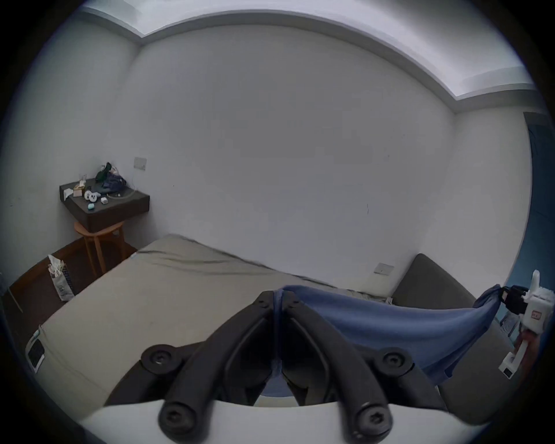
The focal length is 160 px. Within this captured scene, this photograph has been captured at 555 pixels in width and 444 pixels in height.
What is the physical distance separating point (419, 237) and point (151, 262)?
6.277 ft

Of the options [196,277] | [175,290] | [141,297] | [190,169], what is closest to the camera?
[141,297]

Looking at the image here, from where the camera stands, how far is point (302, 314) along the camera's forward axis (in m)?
0.078

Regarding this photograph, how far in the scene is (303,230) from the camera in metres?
1.065

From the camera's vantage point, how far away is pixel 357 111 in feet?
2.639

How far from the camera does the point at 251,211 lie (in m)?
1.056

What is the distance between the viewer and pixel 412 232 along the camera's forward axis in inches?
39.15

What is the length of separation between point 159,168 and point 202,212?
1.709 ft

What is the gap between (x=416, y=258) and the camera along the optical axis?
1.032 m

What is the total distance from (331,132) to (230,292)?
1101mm

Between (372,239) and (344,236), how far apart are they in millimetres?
220

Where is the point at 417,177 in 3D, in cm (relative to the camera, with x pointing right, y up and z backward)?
(101.1, 32.5, -87.4)

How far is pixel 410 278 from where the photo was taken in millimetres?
1016

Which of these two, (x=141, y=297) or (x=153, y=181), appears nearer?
(x=141, y=297)

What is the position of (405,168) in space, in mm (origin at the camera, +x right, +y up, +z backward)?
(880, 375, -870)

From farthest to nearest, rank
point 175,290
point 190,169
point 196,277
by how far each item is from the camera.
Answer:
point 190,169
point 196,277
point 175,290

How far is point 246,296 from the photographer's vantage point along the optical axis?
2.775 ft

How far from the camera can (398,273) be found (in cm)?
110.5

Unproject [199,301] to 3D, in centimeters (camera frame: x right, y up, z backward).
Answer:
(-38.8, -38.8, -69.5)

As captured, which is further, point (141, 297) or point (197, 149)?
point (197, 149)

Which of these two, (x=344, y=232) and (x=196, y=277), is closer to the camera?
(x=196, y=277)

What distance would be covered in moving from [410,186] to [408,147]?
281 mm

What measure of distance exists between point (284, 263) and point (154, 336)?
3.017 feet
